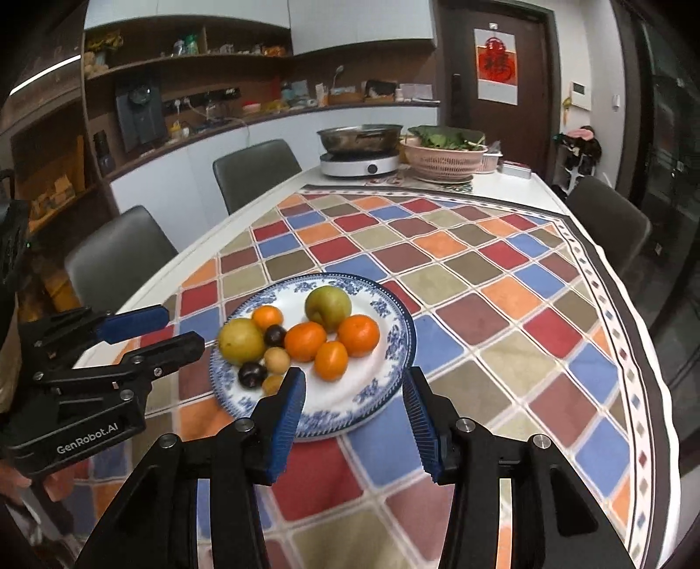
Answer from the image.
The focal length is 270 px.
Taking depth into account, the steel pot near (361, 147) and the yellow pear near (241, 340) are 24.7 inches apart.
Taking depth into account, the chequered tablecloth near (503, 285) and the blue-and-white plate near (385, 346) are 7.6 inches apart.
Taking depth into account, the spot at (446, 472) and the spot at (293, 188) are 30.3 inches apart.
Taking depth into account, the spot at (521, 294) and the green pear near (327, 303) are 9.8 inches apart.
